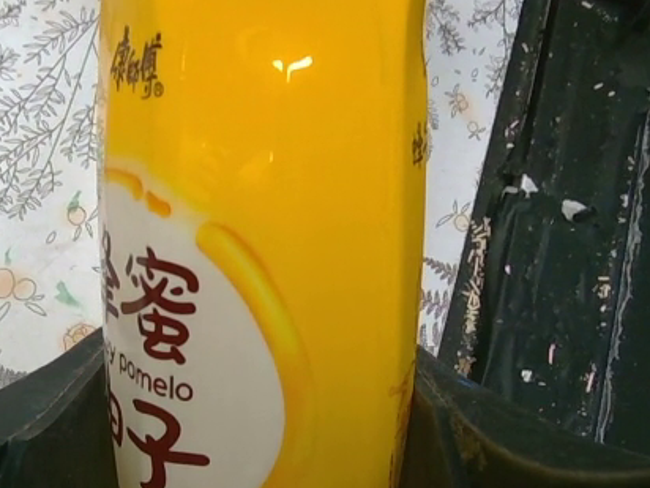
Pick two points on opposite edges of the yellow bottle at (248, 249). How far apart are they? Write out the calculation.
Actual size ≈ 4.4 cm
Endpoints: (103, 249), (420, 249)
Size in pixels = 420 − 103 = 317 px
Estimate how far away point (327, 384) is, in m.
0.082
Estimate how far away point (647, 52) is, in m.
0.349
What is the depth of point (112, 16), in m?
0.080
